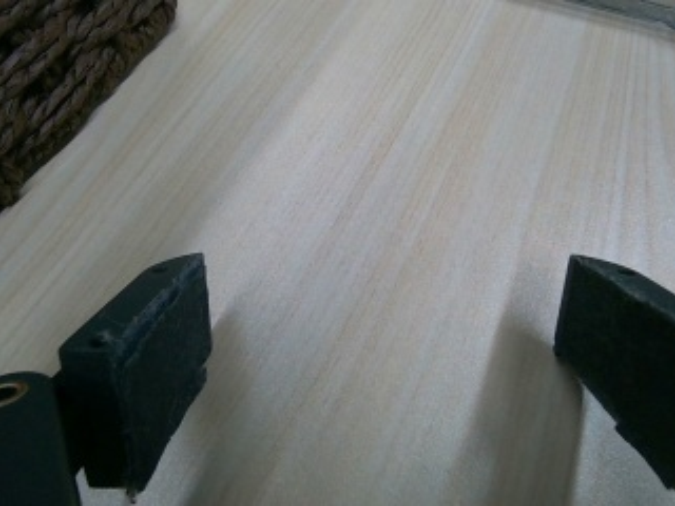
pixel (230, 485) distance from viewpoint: 9.1 centimetres
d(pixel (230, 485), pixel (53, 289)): 6.3 centimetres
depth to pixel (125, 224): 12.0 centimetres
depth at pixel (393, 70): 14.7 centimetres
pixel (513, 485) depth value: 9.0 centimetres
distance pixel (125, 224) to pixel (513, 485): 10.9 centimetres
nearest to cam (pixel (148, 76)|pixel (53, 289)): pixel (53, 289)
